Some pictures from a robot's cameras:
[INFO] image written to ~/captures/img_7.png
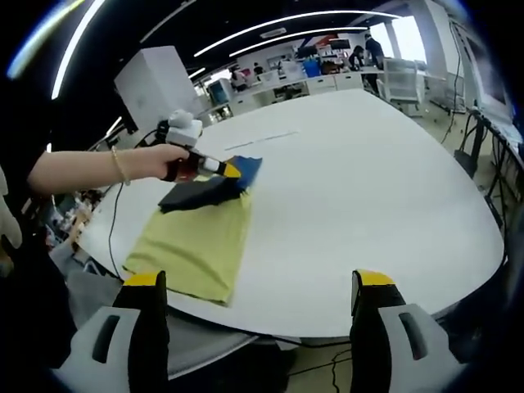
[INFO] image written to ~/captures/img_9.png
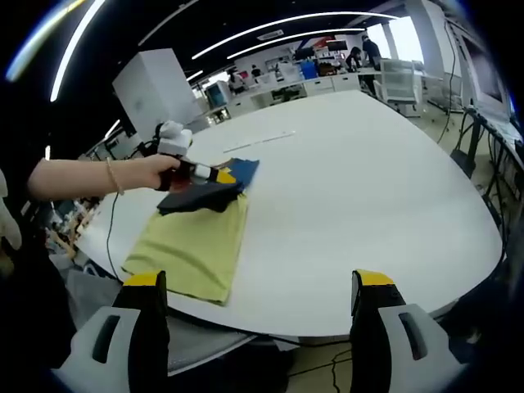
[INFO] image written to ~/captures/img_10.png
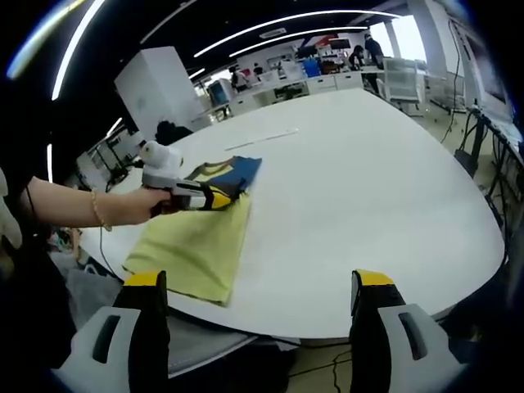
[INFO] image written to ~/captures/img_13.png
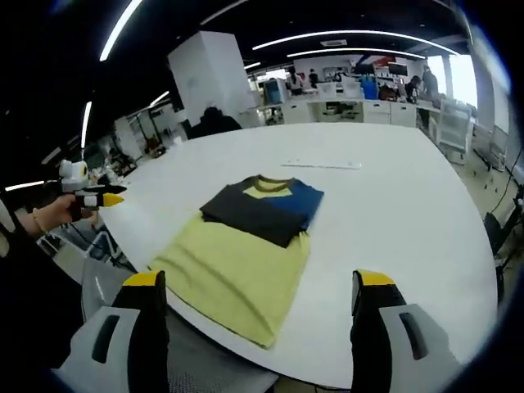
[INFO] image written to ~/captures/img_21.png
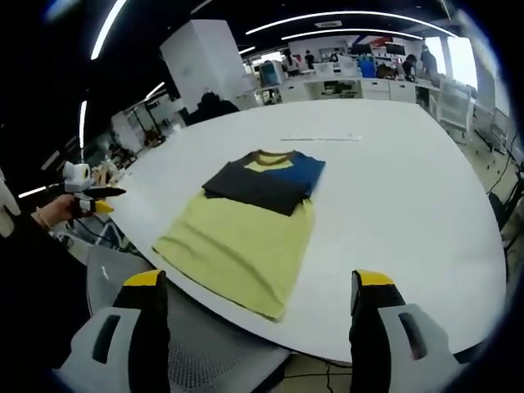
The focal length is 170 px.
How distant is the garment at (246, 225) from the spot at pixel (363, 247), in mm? 232 millimetres
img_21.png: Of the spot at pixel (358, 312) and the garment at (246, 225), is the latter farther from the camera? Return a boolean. True
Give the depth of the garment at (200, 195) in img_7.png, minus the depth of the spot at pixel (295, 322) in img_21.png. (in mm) 266 millimetres
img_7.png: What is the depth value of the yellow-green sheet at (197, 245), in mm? 318 millimetres
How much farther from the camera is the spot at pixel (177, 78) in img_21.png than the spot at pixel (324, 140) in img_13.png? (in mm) 1809 millimetres
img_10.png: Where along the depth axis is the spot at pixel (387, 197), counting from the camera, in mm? 234 millimetres
